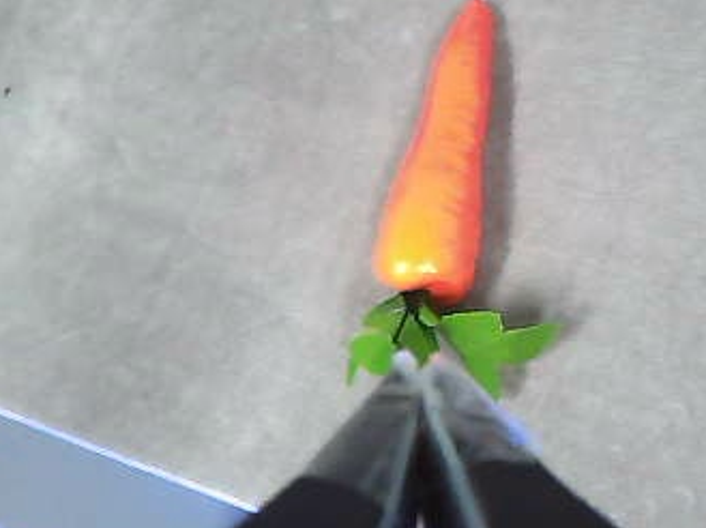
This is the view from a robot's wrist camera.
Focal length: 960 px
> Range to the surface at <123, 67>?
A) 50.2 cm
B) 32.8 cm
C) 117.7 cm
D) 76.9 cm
A
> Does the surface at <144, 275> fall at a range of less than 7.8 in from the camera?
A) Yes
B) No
B
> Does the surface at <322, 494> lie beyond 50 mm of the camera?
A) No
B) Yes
B
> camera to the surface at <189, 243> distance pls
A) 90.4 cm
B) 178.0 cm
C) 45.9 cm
C
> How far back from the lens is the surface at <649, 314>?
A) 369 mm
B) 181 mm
A
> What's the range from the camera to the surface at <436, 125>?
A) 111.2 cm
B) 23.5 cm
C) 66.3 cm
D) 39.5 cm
D
